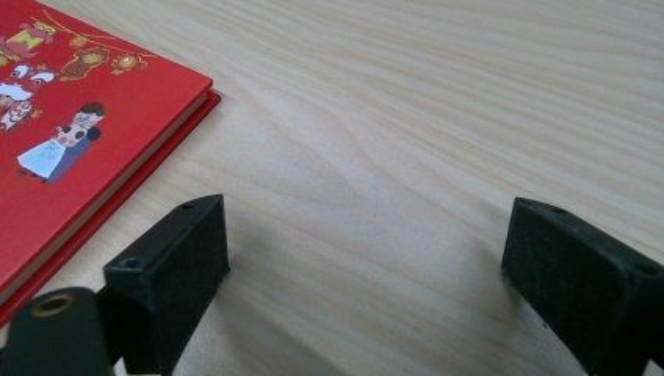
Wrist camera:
Q1. Which one is deeper in the image, the spot at (299, 151) or the spot at (630, 60)?
A1. The spot at (630, 60)

Q2. Of the spot at (454, 157) and the spot at (133, 246), which has the smaller depth?
A2. The spot at (133, 246)

Q3. Nearer to camera: the spot at (38, 185), or the spot at (146, 39)?
A3. The spot at (38, 185)

Q4. The spot at (38, 185) is how far from the spot at (630, 60)?
A4. 22.3 cm

Q5. need distance the spot at (299, 151) to the spot at (454, 157)
A5. 5.4 cm

Q6. How far does the spot at (445, 18) lie from the point of view of this shot?
A6. 15.6 cm

